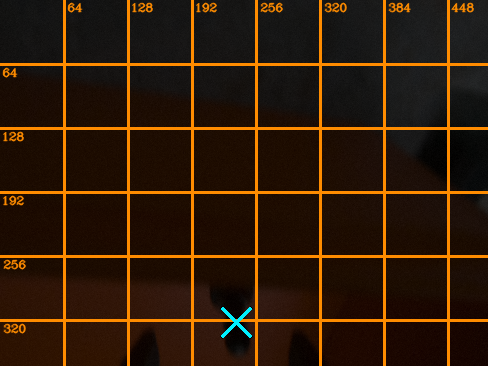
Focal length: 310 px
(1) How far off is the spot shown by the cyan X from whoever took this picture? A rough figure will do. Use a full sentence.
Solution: The spot shown by the cyan X has a depth from the camera of 99 mm.
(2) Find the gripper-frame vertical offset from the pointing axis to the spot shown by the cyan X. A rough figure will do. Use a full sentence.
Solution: In the gripper's frame, the spot shown by the cyan X sits relative to its pointing line, up or down, at 2 mm up.
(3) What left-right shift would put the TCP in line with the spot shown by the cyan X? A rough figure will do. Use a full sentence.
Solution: The sideways correction needed to align the end effector with the spot shown by the cyan X is 5 mm to the right.
